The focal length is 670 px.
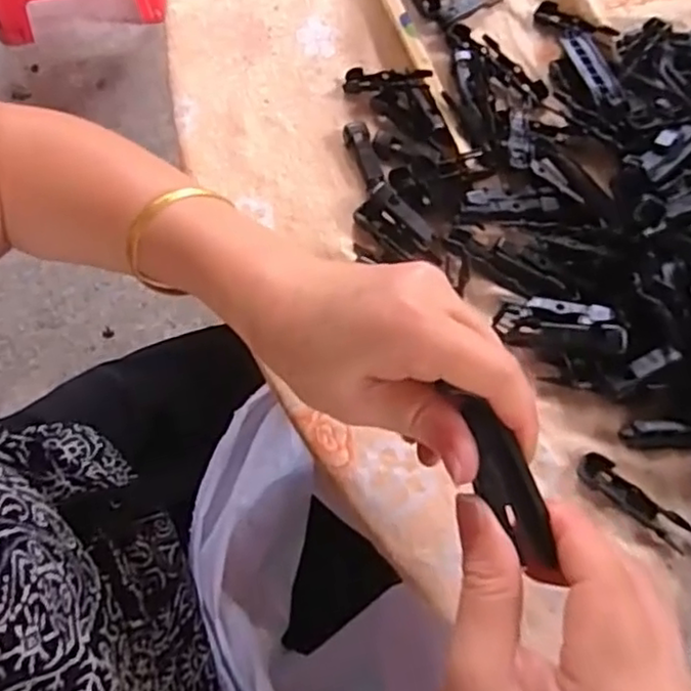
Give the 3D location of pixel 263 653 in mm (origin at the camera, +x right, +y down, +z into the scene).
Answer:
(-63, 221, 564)

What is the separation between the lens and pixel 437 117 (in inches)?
15.30

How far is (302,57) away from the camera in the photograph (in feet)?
1.340

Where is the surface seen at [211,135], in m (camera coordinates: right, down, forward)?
(-0.082, -0.131, 0.390)

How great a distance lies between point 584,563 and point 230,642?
380mm

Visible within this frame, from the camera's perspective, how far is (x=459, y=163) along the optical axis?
1.242ft

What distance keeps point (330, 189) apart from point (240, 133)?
0.220 ft

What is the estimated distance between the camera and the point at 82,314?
114.3 centimetres

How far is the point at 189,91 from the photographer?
39.8cm

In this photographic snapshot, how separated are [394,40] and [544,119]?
0.359ft

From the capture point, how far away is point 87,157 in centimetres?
31.6

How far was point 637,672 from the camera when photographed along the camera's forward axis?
221mm

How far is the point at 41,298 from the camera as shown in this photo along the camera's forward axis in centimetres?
114.9

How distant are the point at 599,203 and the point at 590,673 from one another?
0.801 ft

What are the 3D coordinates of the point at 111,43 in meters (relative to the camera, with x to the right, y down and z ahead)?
(-0.505, -0.657, 1.327)

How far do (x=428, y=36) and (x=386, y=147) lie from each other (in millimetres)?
99

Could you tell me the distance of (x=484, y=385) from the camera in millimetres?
242

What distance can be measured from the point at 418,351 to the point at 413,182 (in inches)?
6.77
